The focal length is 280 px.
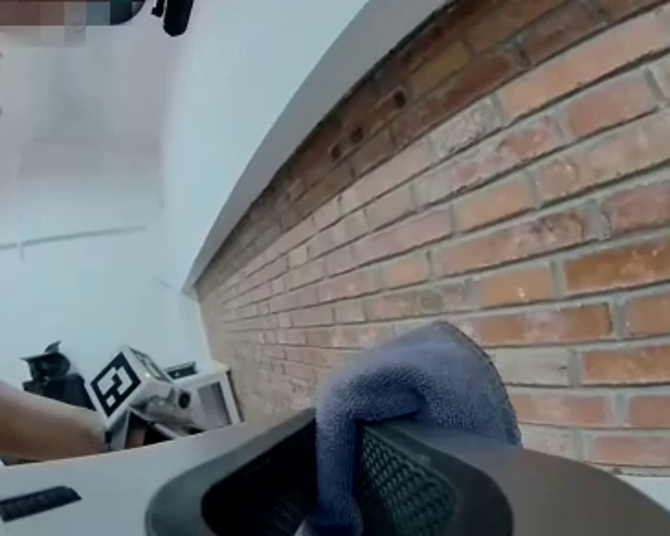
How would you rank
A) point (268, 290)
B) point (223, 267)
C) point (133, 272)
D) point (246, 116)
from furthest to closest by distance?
point (133, 272) → point (223, 267) → point (268, 290) → point (246, 116)

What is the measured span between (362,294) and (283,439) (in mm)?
516

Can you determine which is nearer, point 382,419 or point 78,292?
point 382,419

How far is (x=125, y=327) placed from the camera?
207.6 centimetres

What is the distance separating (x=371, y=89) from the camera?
1.584 feet

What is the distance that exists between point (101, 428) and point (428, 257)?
1.590 ft

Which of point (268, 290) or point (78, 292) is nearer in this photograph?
point (268, 290)

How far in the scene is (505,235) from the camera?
13.35 inches

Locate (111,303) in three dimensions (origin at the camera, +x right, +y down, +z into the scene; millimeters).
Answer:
(-1984, 306, 2052)

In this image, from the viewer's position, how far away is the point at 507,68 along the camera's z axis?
0.292 meters

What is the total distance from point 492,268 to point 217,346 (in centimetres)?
201.4

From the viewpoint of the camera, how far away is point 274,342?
3.341 ft

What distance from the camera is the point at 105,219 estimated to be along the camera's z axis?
2151 millimetres

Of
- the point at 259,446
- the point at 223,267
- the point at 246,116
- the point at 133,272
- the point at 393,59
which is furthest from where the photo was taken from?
the point at 133,272

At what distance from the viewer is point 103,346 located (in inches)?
76.47

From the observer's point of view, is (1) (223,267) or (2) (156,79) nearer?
(1) (223,267)

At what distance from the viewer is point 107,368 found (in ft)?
0.749

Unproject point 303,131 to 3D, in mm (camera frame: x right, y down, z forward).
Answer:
(-68, -301, 573)

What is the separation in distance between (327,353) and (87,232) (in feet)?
8.766

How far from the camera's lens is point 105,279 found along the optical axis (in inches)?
81.33

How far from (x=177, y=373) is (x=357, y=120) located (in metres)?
1.822

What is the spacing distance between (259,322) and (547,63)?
1.149 metres

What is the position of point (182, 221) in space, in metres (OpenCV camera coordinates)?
(-0.931, -0.291, 1.563)
